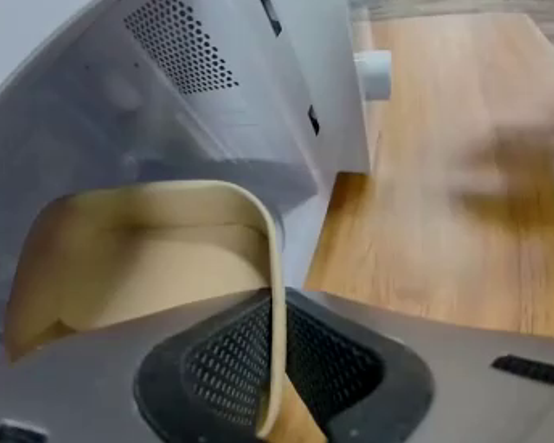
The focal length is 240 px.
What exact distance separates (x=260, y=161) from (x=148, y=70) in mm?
104

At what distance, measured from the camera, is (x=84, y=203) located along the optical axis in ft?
0.443

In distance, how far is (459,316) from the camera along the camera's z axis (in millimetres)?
166

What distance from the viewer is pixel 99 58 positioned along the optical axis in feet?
0.411

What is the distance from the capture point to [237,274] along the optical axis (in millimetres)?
139

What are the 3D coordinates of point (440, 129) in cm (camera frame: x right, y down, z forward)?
(18.1, -9.4, 22.4)

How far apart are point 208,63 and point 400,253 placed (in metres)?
0.207

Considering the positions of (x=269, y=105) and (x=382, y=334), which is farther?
(x=269, y=105)

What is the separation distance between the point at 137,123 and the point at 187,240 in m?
0.141

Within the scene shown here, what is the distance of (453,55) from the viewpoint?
0.246m

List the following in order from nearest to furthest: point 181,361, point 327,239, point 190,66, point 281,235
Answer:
point 181,361 < point 190,66 < point 281,235 < point 327,239

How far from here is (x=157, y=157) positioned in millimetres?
256

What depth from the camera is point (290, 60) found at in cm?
12.2

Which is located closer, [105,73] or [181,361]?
[181,361]

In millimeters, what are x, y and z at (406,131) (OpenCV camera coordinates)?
(147, -96, 240)

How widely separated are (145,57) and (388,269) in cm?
24.3

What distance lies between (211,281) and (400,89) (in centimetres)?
30.8

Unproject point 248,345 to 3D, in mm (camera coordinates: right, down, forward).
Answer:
(-10, 47, 89)

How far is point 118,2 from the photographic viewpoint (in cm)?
7.8

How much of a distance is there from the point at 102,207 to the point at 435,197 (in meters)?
0.270

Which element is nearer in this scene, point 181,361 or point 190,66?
point 181,361

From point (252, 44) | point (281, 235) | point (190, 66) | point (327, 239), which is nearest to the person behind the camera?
point (252, 44)

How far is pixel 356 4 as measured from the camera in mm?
105
